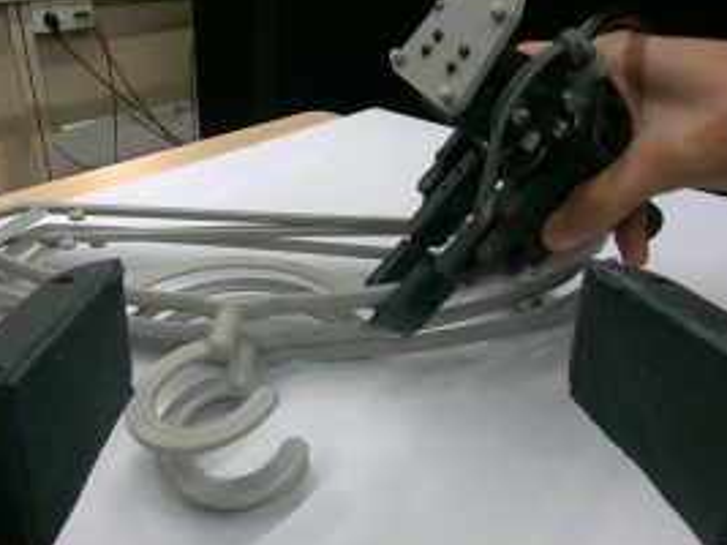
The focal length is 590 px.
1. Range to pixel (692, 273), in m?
The camera sees pixel (692, 273) at a depth of 0.417 m.
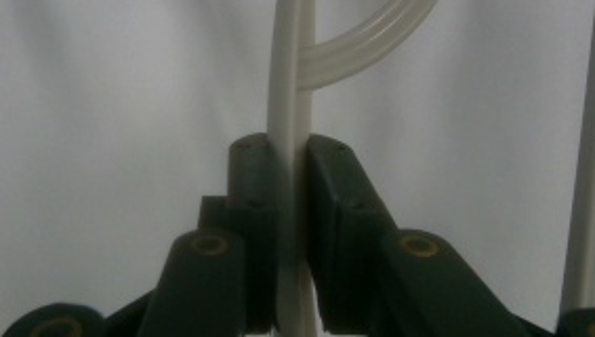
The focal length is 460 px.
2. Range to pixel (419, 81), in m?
The camera sees pixel (419, 81) at a depth of 0.170 m.
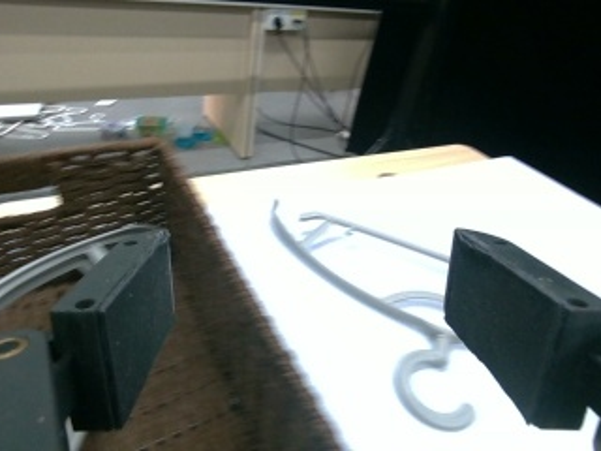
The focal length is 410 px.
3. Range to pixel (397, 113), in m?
The camera sees pixel (397, 113) at a depth of 1.608 m.
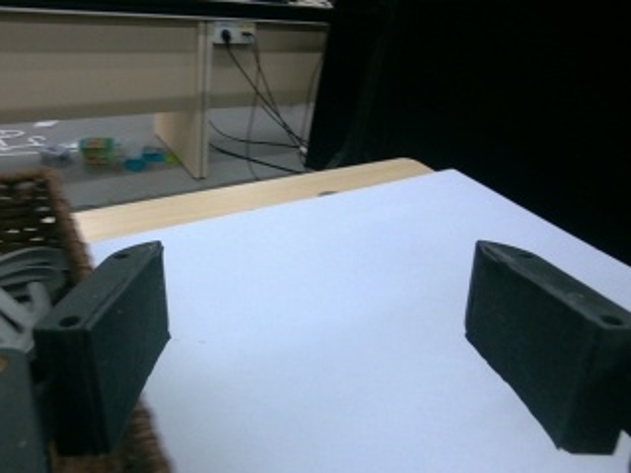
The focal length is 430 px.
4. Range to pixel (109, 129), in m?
The camera sees pixel (109, 129) at a depth of 2.207 m.
